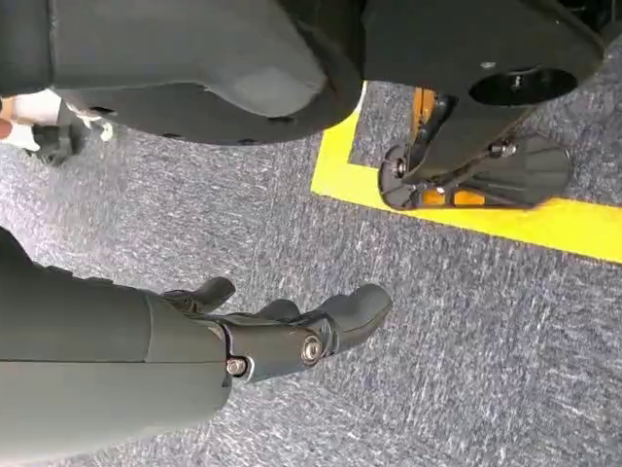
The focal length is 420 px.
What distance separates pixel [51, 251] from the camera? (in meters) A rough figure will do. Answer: Around 1.34 meters
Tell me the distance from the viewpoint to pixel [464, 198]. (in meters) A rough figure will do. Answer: Around 0.60 meters
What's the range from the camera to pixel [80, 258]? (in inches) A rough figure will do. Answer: Around 48 inches
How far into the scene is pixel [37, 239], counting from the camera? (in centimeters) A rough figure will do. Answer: Around 140 centimeters
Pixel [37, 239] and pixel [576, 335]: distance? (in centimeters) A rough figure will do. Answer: Around 155 centimeters
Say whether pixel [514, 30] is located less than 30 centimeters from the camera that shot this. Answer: Yes
